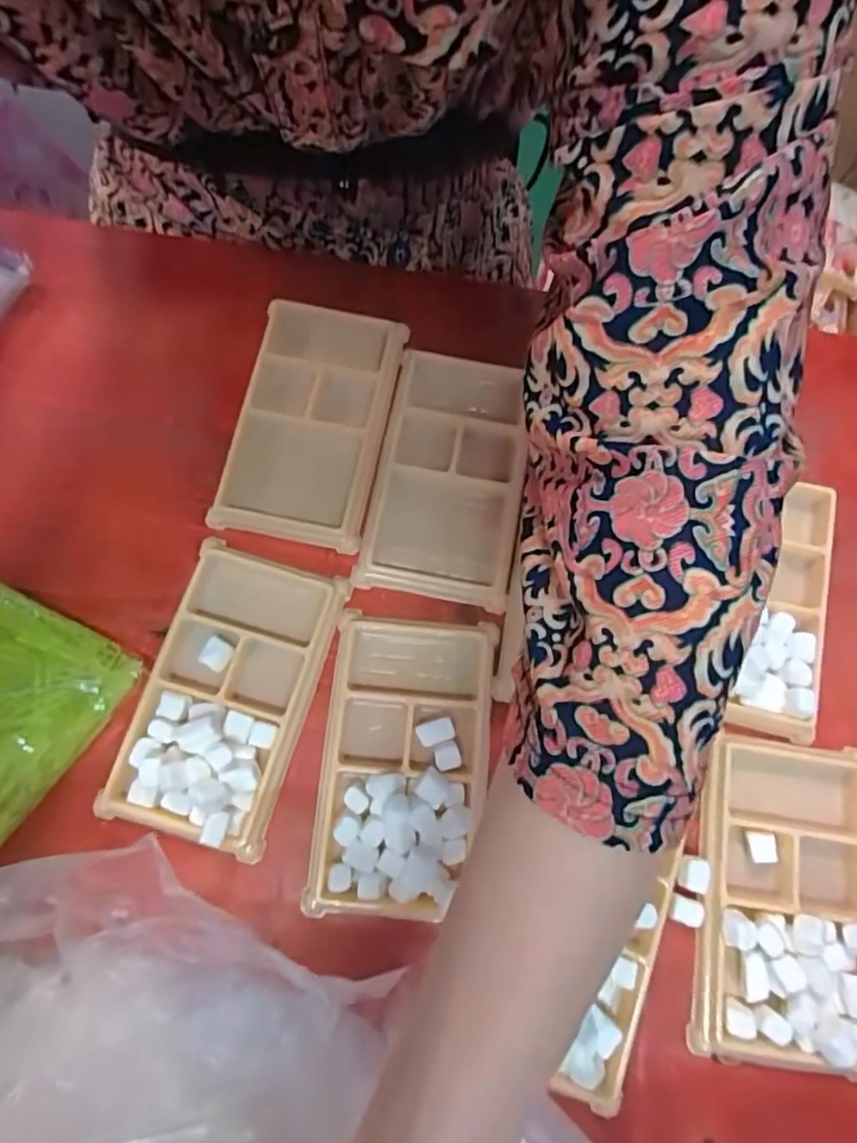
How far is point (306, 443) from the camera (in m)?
0.31
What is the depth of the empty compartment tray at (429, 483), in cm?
31.5
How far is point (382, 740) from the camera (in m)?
0.26
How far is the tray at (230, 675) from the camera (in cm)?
27.8
